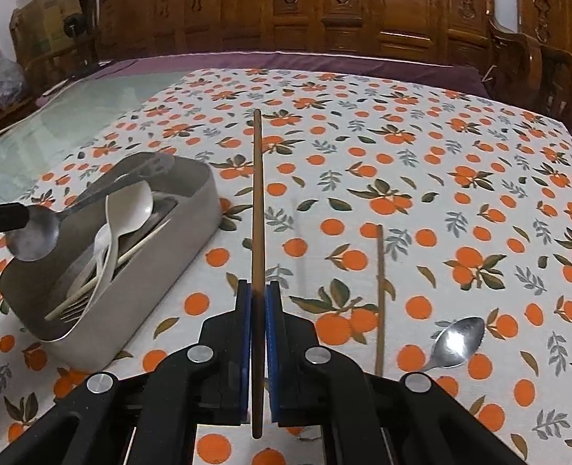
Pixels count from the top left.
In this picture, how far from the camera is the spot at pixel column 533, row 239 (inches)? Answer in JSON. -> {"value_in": 10.1}
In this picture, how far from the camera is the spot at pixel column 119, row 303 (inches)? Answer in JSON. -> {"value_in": 7.9}
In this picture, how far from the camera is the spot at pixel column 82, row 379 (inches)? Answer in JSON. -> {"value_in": 7.5}
